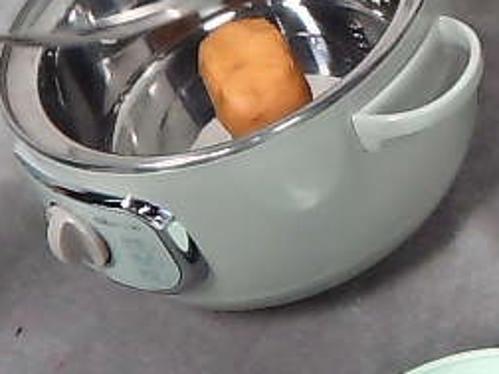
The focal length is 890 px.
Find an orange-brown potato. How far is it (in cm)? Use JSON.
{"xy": [250, 74], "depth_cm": 47.1}
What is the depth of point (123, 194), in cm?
40.3
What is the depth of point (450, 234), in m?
0.48
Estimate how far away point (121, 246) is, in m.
0.42
